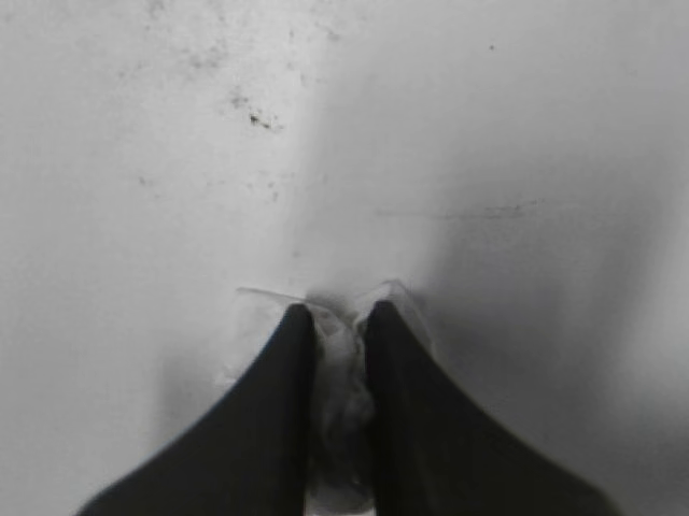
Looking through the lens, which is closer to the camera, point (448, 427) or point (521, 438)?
point (448, 427)

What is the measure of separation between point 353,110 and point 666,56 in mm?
66

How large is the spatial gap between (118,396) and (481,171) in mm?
102

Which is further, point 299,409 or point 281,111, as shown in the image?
point 281,111

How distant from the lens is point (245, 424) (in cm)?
7.4

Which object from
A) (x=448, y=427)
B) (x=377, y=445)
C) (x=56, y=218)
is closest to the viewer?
(x=448, y=427)

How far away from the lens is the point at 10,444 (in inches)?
5.30

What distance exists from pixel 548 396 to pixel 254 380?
0.249ft

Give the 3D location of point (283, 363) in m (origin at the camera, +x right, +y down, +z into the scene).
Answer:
(-0.011, 0.022, 0.091)

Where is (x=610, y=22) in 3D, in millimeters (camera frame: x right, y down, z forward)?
(54, -44, 109)

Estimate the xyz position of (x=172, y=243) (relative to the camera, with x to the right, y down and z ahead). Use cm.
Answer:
(-4.0, 0.1, 12.3)

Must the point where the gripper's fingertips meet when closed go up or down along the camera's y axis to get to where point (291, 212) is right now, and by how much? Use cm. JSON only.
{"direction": "up", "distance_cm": 3.1}

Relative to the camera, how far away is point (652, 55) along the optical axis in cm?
11.0

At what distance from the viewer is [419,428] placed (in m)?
0.073

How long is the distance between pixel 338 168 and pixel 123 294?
59mm

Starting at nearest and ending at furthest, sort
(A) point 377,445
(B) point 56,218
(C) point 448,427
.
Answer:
1. (C) point 448,427
2. (A) point 377,445
3. (B) point 56,218

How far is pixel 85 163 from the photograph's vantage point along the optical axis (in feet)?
0.392

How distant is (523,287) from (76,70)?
110 millimetres

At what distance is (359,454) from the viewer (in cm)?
10.2

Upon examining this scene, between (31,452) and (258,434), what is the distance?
0.318 ft

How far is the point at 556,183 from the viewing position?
116 mm

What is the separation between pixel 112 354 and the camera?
0.129 meters

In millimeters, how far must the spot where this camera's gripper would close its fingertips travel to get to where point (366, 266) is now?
20

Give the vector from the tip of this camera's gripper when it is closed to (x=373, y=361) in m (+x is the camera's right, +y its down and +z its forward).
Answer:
(0.006, -0.002, -0.019)

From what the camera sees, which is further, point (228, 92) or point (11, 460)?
point (11, 460)

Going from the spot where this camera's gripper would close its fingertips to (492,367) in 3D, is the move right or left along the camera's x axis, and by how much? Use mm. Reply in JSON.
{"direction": "right", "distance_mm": 36}

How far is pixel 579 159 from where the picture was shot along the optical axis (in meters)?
0.115
